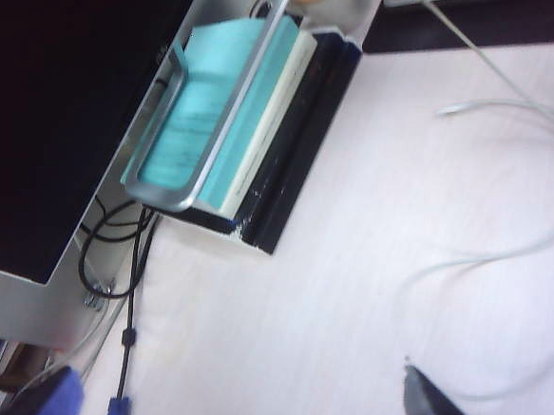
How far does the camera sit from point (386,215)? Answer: 44.8 cm
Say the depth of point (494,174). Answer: 40.2 cm
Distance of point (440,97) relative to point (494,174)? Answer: 11.4 cm
